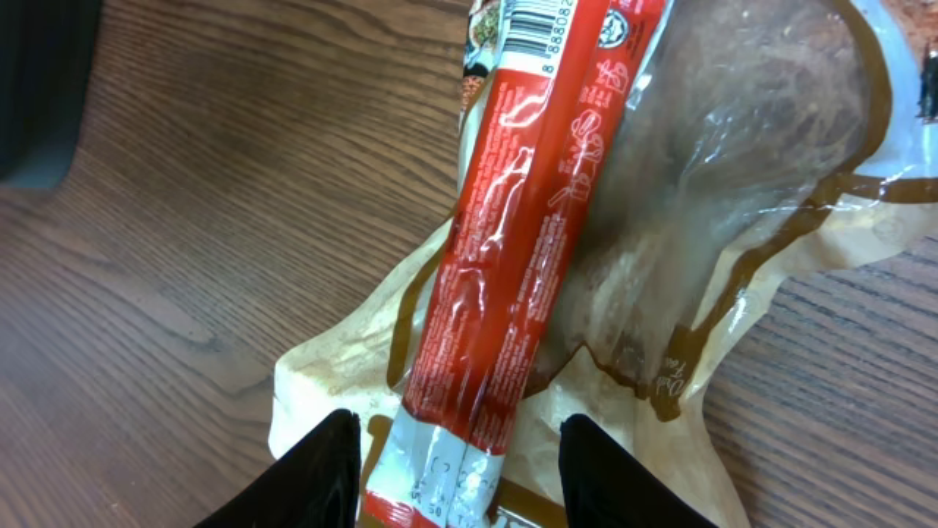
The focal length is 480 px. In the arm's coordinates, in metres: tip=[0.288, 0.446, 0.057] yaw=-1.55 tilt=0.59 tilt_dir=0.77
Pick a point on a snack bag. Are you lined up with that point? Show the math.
Snack bag: pixel (460, 342)
Going straight down, the gripper lands at: (494, 412)
Error right in the picture: about -0.007 m
Error up in the picture: about 0.016 m
Picture right, in the arm's axes = (cos(yaw), sin(yaw)) = (cos(-1.55), sin(-1.55)) = (0.021, -1.000)
Picture up, in the arm's axes = (-sin(yaw), cos(yaw)) = (1.000, 0.021)
Move = error right * picture right + error up * picture up = -0.007 * (0.021, -1.000) + 0.016 * (1.000, 0.021) = (0.016, 0.007) m
Goal = tip + move = (0.288, 0.446) + (0.016, 0.007) = (0.304, 0.453) m
Length of the move = sqrt(0.016^2 + 0.007^2) = 0.017 m
Lined up (within 0.02 m)? 0.017 < 0.02, so yes
